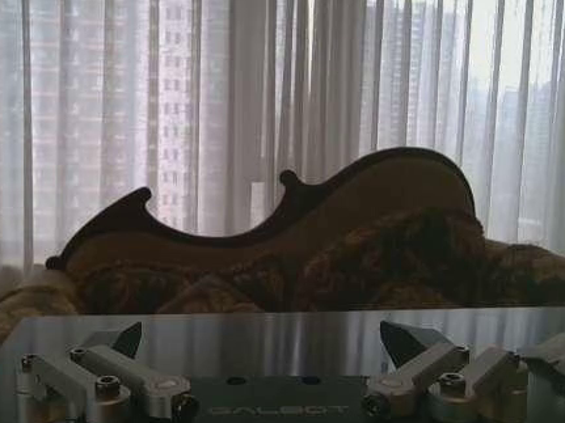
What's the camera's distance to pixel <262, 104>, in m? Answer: 2.54 meters
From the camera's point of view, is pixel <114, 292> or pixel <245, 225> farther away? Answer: Pixel <245, 225>
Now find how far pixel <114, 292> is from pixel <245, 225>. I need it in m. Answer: 1.05 meters
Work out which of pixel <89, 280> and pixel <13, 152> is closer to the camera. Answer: Pixel <89, 280>
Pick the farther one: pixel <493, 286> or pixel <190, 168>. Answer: Pixel <190, 168>
